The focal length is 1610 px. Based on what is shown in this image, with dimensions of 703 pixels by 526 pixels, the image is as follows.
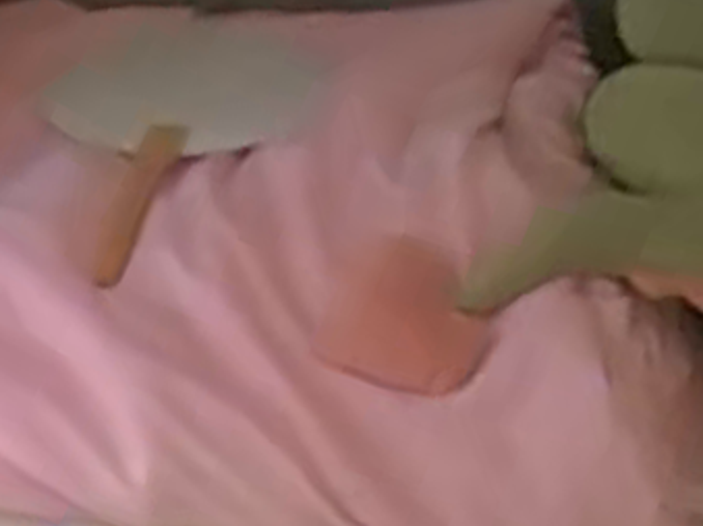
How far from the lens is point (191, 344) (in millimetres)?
846

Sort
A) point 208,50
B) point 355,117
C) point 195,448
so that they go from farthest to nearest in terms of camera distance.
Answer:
point 208,50 > point 355,117 > point 195,448

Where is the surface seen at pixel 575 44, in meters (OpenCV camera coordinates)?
(0.144, -0.142, 1.050)

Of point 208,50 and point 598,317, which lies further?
point 208,50

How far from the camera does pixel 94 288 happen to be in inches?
34.21

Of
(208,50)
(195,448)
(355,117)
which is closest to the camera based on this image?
(195,448)

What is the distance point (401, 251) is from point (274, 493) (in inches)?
6.08

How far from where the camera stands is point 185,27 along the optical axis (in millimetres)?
1116

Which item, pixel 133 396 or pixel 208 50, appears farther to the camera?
pixel 208 50

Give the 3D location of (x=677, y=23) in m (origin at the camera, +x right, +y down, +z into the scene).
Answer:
(0.205, -0.152, 1.032)

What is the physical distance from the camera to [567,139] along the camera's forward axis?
3.276ft

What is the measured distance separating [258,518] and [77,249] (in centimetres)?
19.4

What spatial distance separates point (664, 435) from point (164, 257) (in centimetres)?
28.3

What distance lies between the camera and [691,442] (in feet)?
2.901

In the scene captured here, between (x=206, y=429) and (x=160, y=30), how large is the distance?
37.5cm

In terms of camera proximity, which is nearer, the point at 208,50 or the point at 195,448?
the point at 195,448

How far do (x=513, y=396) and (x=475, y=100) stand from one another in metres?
0.275

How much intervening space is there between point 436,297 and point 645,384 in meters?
0.117

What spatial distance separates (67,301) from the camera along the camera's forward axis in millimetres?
860

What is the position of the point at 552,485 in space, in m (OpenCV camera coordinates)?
(0.101, 0.112, 0.836)

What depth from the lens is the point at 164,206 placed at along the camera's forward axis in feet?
3.071

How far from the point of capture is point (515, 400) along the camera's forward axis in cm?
83.4

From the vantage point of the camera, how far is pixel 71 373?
84.6 centimetres
